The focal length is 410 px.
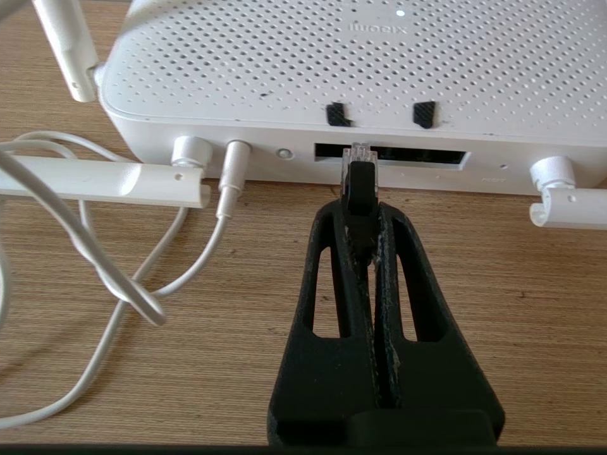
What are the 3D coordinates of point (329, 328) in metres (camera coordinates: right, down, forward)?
(0.010, 0.039, 0.157)

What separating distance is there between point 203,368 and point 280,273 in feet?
0.153

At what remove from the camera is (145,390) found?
151mm

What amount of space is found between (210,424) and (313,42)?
15.4 cm

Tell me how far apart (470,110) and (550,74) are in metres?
0.039

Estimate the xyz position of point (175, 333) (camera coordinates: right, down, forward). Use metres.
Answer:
(-0.050, 0.041, 0.160)

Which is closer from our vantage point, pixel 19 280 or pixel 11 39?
pixel 19 280

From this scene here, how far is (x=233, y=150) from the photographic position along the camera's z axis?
0.160 metres

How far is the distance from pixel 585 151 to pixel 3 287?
233 millimetres

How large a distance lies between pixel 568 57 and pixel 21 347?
9.71 inches

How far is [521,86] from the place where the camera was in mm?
156

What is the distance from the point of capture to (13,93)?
0.726 ft

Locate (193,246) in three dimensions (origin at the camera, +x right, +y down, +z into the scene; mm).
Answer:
(-47, 8, 177)

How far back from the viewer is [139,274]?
16.9 centimetres

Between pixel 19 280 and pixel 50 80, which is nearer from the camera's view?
pixel 19 280

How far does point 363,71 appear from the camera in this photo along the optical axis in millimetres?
163

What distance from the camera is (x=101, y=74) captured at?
180 mm

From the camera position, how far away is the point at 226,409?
145 mm

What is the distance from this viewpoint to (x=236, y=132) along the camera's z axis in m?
0.158

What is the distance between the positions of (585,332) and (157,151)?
187mm
